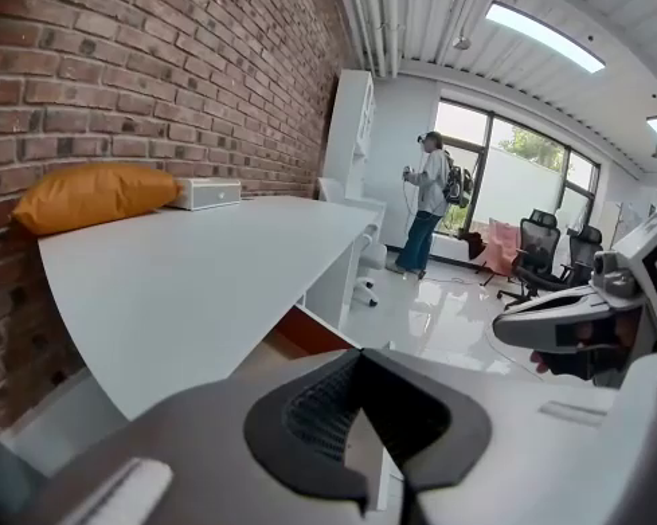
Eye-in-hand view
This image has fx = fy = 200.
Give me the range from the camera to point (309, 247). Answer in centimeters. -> 40.2 centimeters
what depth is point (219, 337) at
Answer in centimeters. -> 17.7 centimeters
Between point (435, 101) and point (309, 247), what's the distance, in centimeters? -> 327.6 centimeters
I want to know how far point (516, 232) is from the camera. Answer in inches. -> 85.4 inches
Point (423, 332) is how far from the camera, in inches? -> 52.3 inches
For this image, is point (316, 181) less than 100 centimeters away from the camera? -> nope
